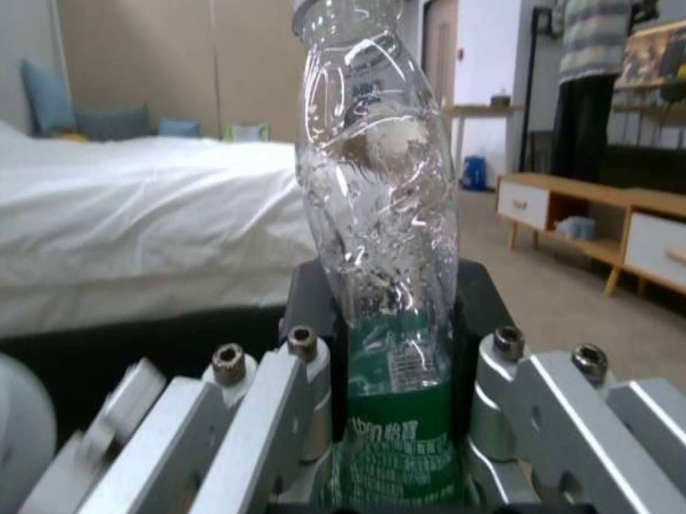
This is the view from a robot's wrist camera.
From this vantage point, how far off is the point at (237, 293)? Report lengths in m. 0.838 metres.
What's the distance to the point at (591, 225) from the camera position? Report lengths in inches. 79.5 inches.
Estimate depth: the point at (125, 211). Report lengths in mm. 744 millimetres.
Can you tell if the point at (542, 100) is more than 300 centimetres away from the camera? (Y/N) Y.
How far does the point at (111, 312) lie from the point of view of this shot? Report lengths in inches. 30.5 inches.
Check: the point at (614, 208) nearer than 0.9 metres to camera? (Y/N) N.
